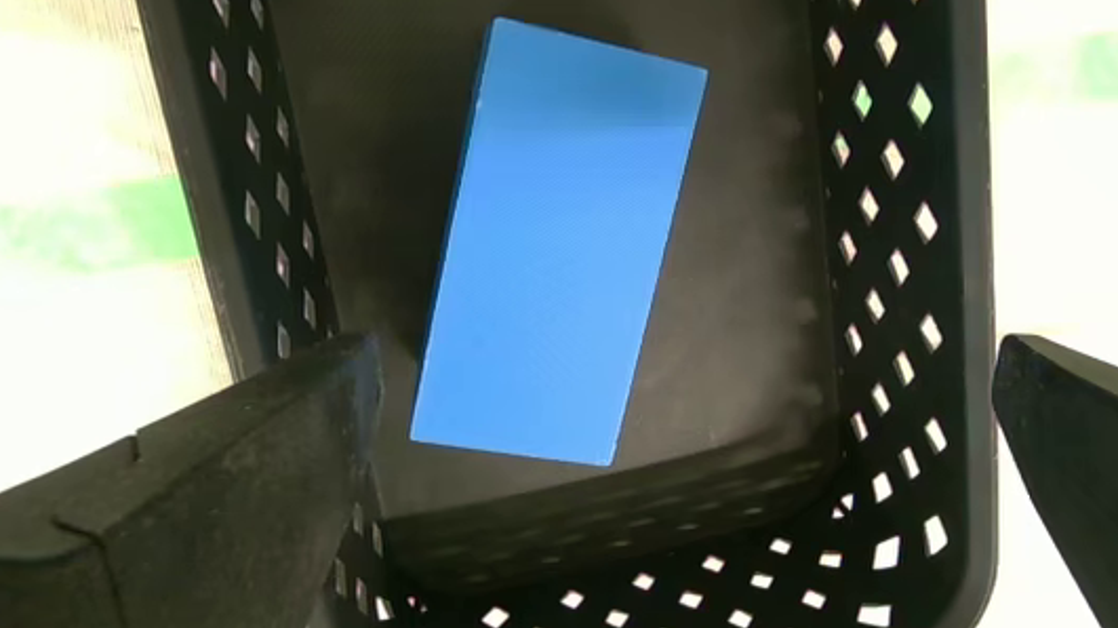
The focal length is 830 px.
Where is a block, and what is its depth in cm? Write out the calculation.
Location: (561, 268)
Edges: (514, 453), (600, 42)
Apparent size = √((600 − 514)² + (453 − 42)²) = 420 px
Physical size ≈ 7.9 cm
Depth = focal length × physical size ÷ apparent size = 830 × 7.9 ÷ 420 = 15.6 cm
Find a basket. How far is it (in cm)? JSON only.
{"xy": [908, 142], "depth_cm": 16.8}
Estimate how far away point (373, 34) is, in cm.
17.9
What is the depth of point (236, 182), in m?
0.137
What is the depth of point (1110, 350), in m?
0.240
